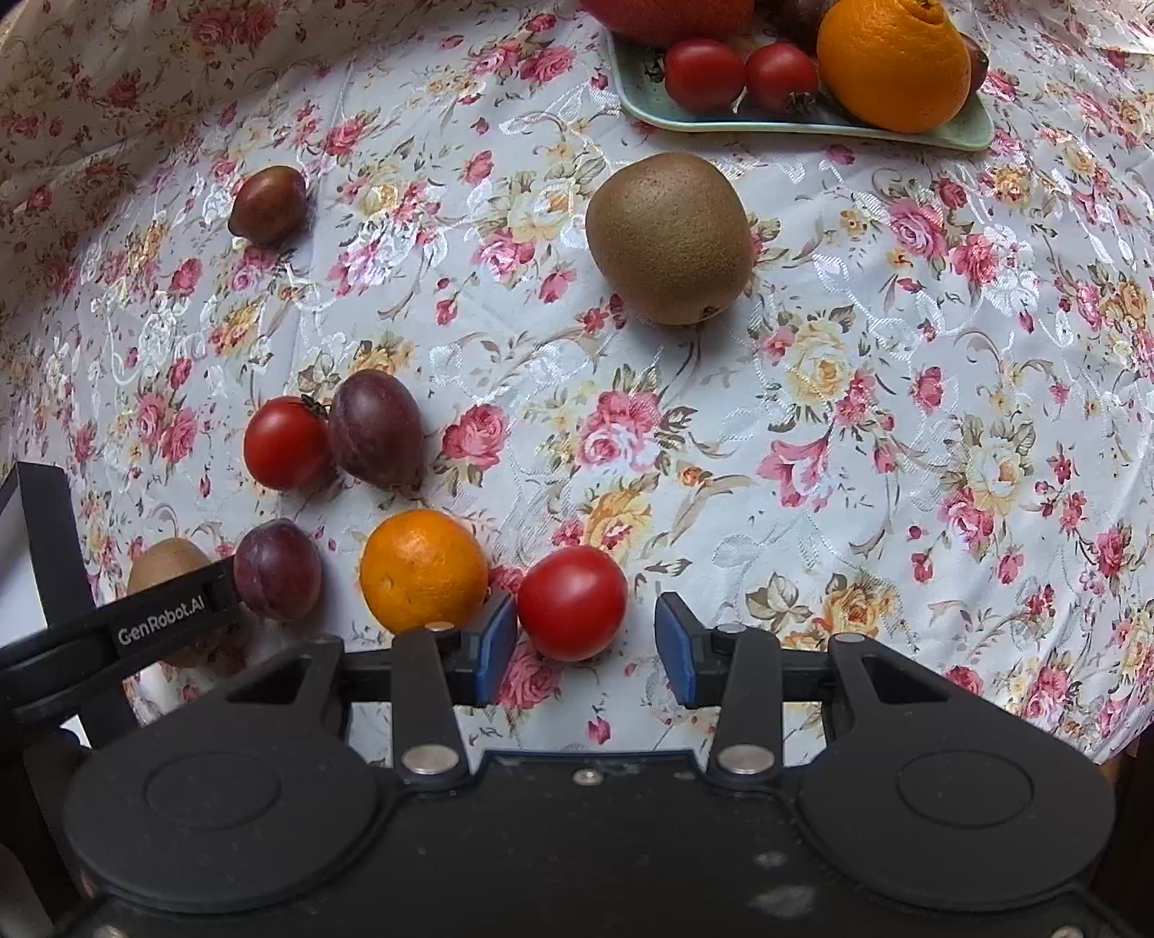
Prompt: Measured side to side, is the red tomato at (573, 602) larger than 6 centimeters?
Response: No.

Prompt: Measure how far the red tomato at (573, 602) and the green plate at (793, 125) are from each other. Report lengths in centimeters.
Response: 19.0 centimeters.

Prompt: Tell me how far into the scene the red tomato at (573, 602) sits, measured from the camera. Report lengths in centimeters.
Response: 13.0 centimeters.

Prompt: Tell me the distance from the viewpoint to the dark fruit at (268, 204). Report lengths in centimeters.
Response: 17.6 centimeters.

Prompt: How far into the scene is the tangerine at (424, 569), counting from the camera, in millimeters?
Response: 143 millimeters.

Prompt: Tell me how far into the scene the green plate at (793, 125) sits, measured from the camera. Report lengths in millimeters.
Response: 167 millimeters.

